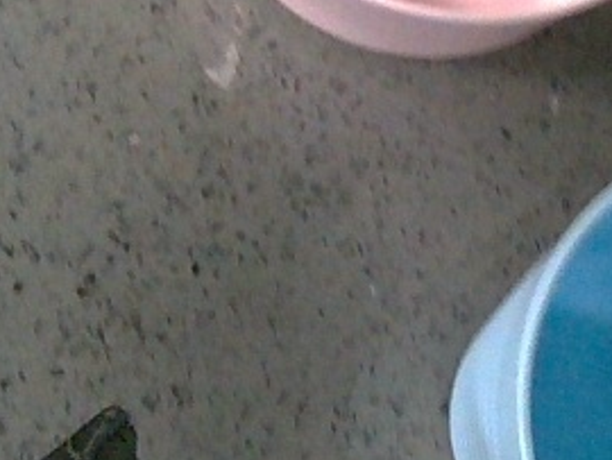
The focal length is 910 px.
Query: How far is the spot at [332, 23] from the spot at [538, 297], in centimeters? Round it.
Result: 9 cm
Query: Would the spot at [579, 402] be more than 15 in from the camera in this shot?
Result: no
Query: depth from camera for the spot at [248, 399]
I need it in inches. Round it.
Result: 7 in
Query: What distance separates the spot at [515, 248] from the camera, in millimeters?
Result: 196 mm
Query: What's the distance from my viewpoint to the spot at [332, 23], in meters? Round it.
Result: 0.19 m
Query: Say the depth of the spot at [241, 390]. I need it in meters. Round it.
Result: 0.18 m
